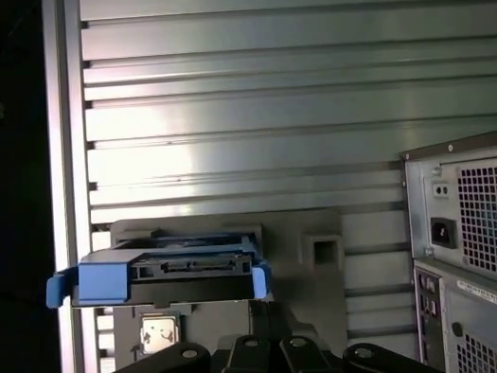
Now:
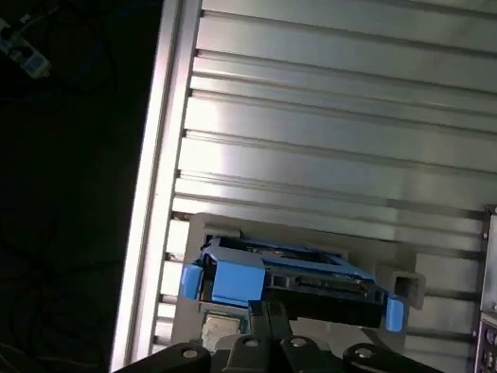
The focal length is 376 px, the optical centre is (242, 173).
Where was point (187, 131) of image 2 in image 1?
[93, 143]
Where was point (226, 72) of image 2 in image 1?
[121, 77]
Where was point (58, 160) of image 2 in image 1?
[30, 197]
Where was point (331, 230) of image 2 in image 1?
[252, 210]
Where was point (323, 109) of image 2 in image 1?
[220, 93]
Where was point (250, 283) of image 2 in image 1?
[116, 280]
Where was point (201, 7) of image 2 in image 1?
[80, 18]
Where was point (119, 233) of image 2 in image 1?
hidden
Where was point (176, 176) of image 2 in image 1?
[90, 189]
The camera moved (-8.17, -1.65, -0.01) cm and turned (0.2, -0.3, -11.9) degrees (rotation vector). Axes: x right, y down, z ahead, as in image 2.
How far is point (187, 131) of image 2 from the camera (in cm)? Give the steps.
Same point in image 1: (93, 143)
Lens distortion: small
Corrected for the turn = (93, 143) rotated by (-0.2, 0.3, 11.9) degrees = (105, 115)
Parallax in x = 105 - 187 = -82 px
Pixels from centre = 105 - 242 = -137 px
Depth = (focal length × move right - pixels from centre × move ahead) / parallax = (376 × (-8.17) - (-137) × (-0.01)) / (-82) = (-3071.92 - 1.37) / (-82) = -3073.29 / (-82) = 37.5 cm
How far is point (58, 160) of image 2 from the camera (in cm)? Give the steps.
Same point in image 1: (30, 197)
Lens distortion: small
Corrected for the turn = (30, 197) rotated by (-0.2, 0.3, 11.9) degrees = (32, 154)
Parallax in x = 32 - 58 = -26 px
Pixels from centre = 32 - 242 = -210 px
Depth = (focal length × move right - pixels from centre × move ahead) / parallax = (376 × (-8.17) - (-210) × (-0.01)) / (-26) = (-3071.92 - 2.1) / (-26) = -3074.02 / (-26) = 118.2 cm
